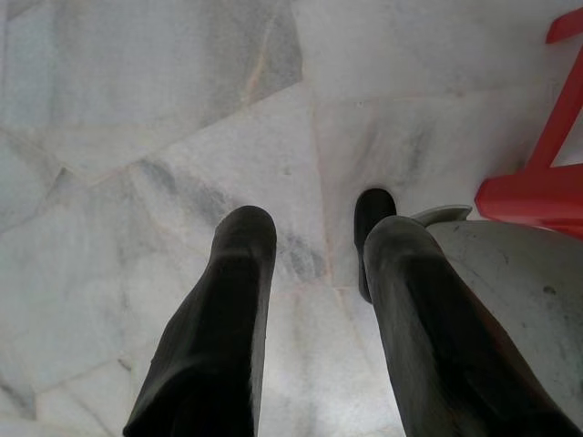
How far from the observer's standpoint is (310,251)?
2.086 ft

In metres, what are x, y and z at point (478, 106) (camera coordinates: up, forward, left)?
(0.175, 0.586, -0.295)

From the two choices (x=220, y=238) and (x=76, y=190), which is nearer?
(x=220, y=238)

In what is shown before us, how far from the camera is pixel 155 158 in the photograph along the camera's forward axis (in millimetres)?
653

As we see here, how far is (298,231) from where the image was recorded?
635mm

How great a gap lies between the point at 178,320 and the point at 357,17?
0.64m

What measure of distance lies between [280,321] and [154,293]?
9.31 inches

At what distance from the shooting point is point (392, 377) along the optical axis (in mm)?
83

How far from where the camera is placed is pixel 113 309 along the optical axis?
0.69m

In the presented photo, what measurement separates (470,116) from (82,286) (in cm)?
74.8

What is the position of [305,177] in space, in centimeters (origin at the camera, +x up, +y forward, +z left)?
(6.5, 62.5, -2.0)

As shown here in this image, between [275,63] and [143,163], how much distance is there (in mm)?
289

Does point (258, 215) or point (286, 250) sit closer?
point (258, 215)

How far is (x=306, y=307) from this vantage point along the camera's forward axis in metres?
0.65

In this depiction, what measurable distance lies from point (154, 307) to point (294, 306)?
0.853ft

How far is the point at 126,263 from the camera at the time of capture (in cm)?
67.8

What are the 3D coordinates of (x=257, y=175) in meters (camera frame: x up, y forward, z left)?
(0.071, 0.633, 0.062)

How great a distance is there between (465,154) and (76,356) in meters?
0.80

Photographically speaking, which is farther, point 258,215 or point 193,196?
point 193,196

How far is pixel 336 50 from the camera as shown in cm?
60.0

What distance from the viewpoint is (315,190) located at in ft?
2.05

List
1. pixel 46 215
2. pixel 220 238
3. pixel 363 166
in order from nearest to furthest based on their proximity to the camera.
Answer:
pixel 220 238, pixel 363 166, pixel 46 215

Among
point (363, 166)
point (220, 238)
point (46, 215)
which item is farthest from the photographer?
point (46, 215)
